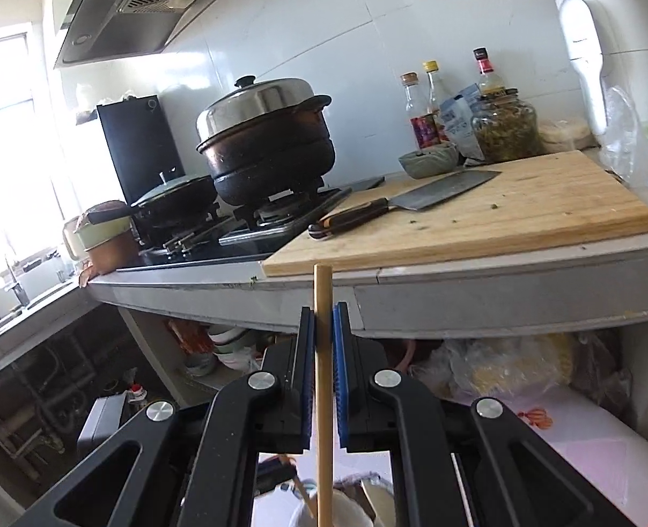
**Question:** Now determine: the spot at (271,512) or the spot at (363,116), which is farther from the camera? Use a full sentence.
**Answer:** Ranking the spot at (271,512) and the spot at (363,116) by depth, the farther comes out as the spot at (363,116).

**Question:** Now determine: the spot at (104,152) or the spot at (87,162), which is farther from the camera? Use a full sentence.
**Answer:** Ranking the spot at (104,152) and the spot at (87,162) by depth, the farther comes out as the spot at (87,162).

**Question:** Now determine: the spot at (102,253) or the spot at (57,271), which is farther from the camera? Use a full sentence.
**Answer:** Ranking the spot at (102,253) and the spot at (57,271) by depth, the farther comes out as the spot at (57,271).

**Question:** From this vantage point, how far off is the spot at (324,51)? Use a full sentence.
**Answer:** The range from the camera to the spot at (324,51) is 76.5 centimetres.

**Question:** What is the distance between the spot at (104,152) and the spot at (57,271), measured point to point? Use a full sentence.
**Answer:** The spot at (104,152) and the spot at (57,271) sit about 72.5 centimetres from each other.

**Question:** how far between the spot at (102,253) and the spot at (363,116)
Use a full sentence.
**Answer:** As the crow flies, the spot at (102,253) to the spot at (363,116) is 94.0 centimetres.

